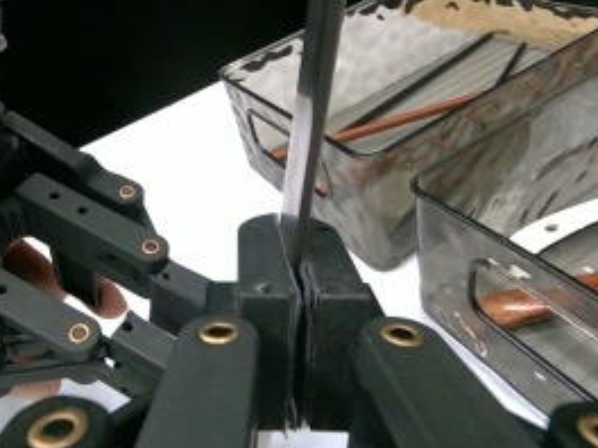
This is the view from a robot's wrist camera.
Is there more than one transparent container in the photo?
Yes, more than one transparent container is visible.
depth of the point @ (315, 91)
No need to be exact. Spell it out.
eight centimetres
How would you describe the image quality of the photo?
Somewhat grainy and slightly soft.
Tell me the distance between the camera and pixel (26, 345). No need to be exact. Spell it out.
twelve centimetres
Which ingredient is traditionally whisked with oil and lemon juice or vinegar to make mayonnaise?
Egg yolk.
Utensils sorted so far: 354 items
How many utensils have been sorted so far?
354 items.
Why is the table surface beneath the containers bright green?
It is not green; it is white.
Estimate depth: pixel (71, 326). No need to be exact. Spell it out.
twelve centimetres
